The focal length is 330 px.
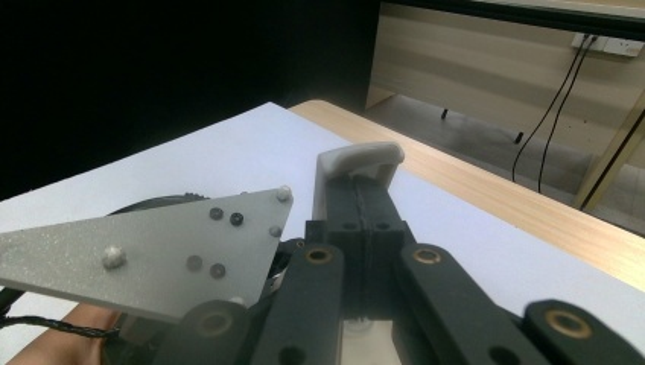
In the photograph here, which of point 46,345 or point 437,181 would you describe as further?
point 437,181

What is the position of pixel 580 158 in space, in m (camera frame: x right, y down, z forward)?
(1.241, -0.112, 1.576)

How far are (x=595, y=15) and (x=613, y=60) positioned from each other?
41.6 cm

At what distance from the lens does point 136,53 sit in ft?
2.074

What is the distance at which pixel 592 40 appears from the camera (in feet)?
3.382

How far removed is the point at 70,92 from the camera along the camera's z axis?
57.6cm

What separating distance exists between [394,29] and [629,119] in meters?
0.907

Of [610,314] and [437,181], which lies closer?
[610,314]

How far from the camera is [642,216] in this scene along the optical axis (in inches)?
49.79

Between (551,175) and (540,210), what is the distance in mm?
1357

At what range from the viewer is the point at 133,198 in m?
0.357

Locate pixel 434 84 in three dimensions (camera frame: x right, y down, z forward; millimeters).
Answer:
(494, -431, 1453)

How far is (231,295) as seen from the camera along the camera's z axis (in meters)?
0.087

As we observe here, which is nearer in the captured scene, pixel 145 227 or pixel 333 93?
pixel 145 227

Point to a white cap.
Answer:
[358,161]

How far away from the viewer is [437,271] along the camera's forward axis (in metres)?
0.064

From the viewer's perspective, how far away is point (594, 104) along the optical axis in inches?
44.36

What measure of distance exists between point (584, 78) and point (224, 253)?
1407mm
